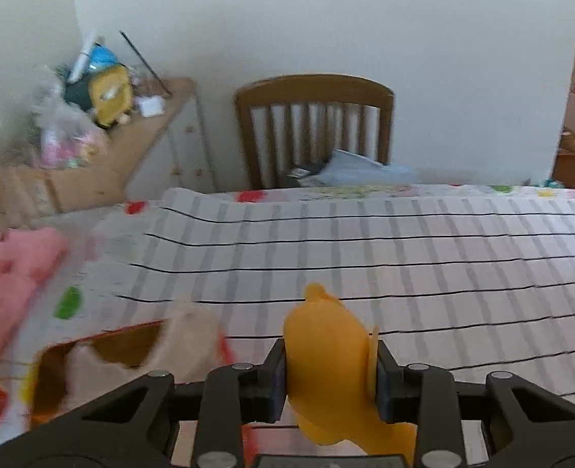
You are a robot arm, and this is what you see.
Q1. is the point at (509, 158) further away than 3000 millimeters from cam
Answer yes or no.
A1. No

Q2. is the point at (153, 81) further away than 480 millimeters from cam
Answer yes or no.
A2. Yes

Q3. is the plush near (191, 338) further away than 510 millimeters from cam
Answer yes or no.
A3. No

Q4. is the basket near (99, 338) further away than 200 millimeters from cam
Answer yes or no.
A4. Yes

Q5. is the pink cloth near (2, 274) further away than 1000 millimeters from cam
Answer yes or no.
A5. No

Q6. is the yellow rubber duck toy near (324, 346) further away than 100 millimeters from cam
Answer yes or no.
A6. Yes

